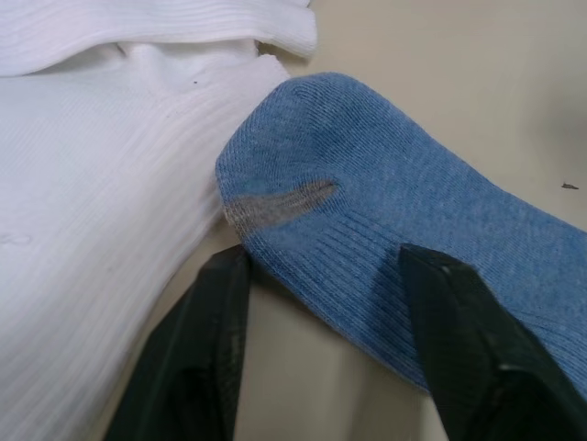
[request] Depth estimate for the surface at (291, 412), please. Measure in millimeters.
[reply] 86mm
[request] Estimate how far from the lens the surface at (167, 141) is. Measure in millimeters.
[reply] 106mm
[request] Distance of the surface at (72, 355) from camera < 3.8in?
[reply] Yes
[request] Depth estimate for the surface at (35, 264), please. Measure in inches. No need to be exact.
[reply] 3in
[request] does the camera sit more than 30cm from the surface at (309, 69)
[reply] No
